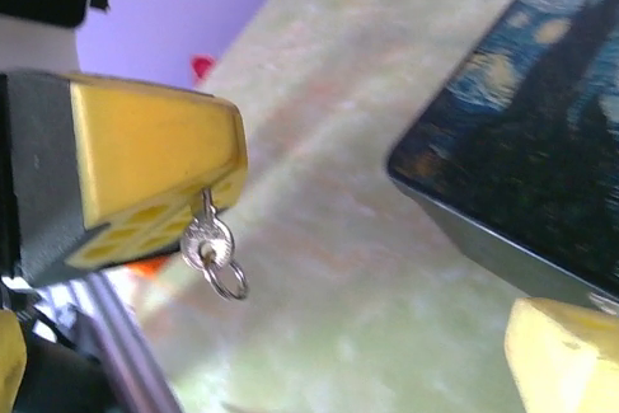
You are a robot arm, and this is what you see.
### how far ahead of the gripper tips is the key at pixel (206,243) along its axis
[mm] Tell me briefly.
Around 33 millimeters to go.

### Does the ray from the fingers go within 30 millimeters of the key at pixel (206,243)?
yes

